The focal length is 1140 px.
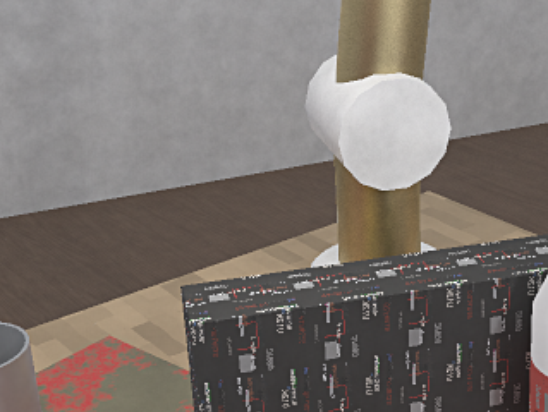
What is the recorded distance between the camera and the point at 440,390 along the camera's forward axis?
0.77m

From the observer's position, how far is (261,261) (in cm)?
124.9

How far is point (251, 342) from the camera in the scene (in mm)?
726

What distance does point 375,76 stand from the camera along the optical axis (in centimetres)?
102.6

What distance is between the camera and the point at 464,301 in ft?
2.44

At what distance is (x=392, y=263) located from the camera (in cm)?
77.4

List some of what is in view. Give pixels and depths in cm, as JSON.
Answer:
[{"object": "box", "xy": [365, 397], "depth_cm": 75.8}]
